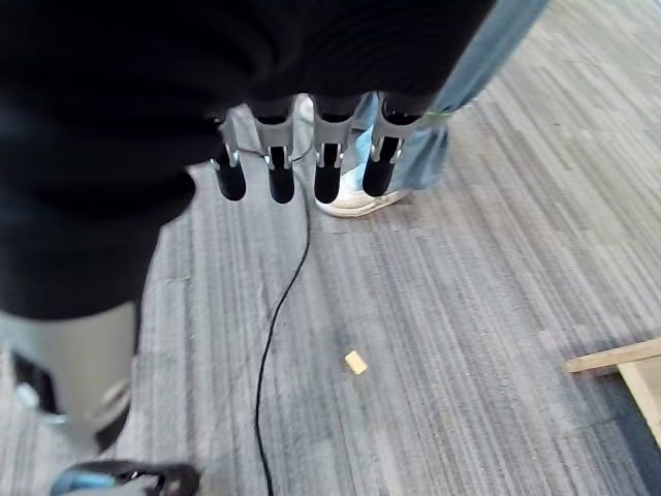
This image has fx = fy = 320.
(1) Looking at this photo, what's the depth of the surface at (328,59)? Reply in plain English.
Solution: 0.071 m from the camera.
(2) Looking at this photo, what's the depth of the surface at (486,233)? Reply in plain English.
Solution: 0.851 m from the camera.
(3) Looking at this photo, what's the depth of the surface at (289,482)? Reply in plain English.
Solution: 0.539 m from the camera.
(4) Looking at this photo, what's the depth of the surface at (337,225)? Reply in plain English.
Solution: 0.789 m from the camera.
